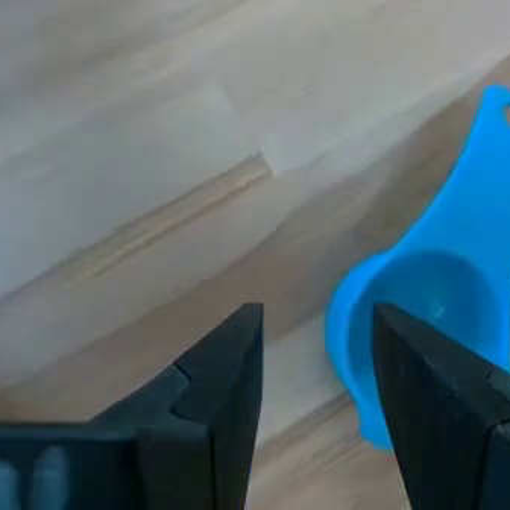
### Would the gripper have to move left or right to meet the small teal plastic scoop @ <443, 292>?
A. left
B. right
B

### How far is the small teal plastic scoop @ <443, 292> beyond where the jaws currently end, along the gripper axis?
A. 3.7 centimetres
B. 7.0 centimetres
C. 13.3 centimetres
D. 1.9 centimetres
B

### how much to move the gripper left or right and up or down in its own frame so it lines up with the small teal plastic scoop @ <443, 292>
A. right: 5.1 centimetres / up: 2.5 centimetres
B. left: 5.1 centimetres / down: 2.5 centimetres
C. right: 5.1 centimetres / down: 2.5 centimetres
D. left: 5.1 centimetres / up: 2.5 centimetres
C

